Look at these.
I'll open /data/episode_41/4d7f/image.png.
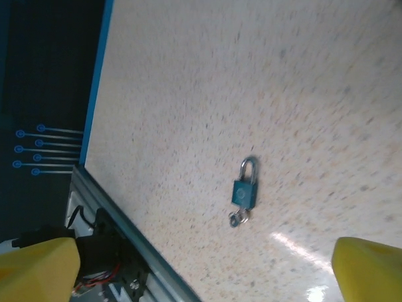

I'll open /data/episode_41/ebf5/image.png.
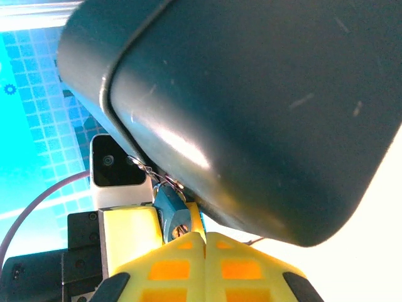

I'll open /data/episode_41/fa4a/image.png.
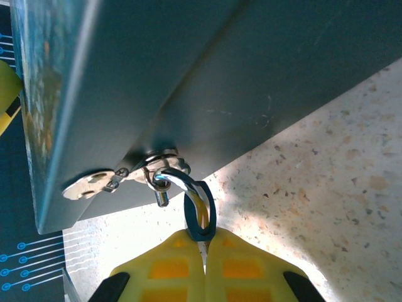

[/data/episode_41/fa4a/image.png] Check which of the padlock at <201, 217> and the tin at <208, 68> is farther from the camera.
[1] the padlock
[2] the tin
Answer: 1
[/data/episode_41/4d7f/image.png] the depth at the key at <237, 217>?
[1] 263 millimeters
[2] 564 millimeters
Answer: 1
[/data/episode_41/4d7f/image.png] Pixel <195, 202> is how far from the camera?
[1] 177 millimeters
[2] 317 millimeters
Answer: 2
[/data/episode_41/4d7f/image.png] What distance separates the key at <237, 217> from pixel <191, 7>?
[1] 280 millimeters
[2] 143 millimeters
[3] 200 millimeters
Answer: 1
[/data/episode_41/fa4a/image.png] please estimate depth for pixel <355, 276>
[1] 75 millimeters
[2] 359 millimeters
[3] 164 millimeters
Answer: 1
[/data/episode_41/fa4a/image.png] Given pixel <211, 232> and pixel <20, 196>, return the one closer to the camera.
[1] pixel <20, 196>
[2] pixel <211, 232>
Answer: 2
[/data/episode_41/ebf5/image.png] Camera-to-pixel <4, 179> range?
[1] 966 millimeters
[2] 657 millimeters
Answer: 2
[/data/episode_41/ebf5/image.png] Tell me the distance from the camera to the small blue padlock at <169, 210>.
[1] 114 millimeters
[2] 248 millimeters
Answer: 1
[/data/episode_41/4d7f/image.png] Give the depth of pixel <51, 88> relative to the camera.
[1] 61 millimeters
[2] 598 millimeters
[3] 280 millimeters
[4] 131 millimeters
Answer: 2
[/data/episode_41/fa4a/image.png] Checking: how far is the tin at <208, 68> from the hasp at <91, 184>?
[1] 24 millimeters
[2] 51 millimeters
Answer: 2
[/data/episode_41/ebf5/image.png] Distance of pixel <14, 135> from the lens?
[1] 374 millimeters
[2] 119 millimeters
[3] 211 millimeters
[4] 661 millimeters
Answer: 4
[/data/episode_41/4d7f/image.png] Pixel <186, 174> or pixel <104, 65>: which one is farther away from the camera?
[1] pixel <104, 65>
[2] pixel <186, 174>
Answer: 1
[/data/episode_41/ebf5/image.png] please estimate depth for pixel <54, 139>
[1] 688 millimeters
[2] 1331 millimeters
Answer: 1
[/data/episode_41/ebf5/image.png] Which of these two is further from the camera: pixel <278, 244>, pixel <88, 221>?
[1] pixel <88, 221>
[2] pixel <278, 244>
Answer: 2
